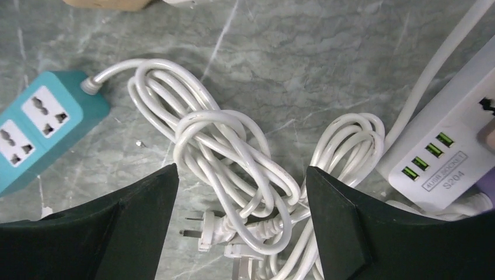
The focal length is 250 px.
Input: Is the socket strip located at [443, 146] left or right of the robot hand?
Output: right
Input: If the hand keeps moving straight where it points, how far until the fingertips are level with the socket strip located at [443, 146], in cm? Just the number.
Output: 2.6
